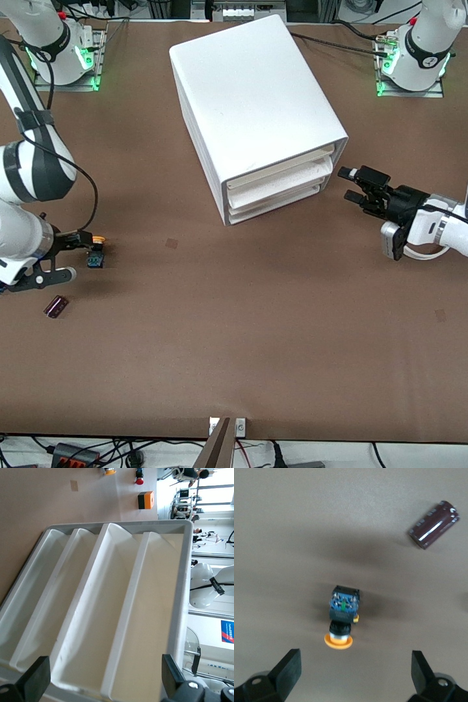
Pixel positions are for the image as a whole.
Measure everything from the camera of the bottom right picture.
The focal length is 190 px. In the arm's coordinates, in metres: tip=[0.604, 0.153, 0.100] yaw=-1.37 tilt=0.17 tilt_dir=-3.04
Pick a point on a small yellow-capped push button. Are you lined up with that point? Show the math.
Small yellow-capped push button: pixel (342, 615)
Spot straight below the gripper: (363, 606)
Error right in the picture ~ -0.025 m
Error up in the picture ~ 0.000 m
Picture right, in the arm's axes = (cos(yaw), sin(yaw)) = (cos(-1.37), sin(-1.37)) = (0.199, -0.980)
Picture up, in the arm's axes = (-sin(yaw), cos(yaw)) = (0.980, 0.199)
Move = error right * picture right + error up * picture up = -0.025 * (0.199, -0.980) + 0.000 * (0.980, 0.199) = (-0.005, 0.025) m
Goal = tip + move = (0.604, 0.153) + (-0.005, 0.025) = (0.599, 0.178) m
Length of the move = sqrt((-0.005)**2 + 0.025**2) = 0.025 m
Lined up (within 0.02 m)? 0.025 >= 0.02, so no
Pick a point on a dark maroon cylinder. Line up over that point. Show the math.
Dark maroon cylinder: pixel (435, 523)
Spot straight below the gripper: (363, 606)
Error right in the picture ~ 0.084 m
Error up in the picture ~ 0.111 m
Picture right, in the arm's axes = (cos(yaw), sin(yaw)) = (cos(-1.37), sin(-1.37)) = (0.199, -0.980)
Picture up, in the arm's axes = (-sin(yaw), cos(yaw)) = (0.980, 0.199)
Move = error right * picture right + error up * picture up = 0.084 * (0.199, -0.980) + 0.111 * (0.980, 0.199) = (0.125, -0.060) m
Goal = tip + move = (0.604, 0.153) + (0.125, -0.060) = (0.729, 0.093) m
Length of the move = sqrt(0.125**2 + (-0.060)**2) = 0.139 m
Lined up before moving (within 0.02 m)? 0.139 >= 0.02, so no
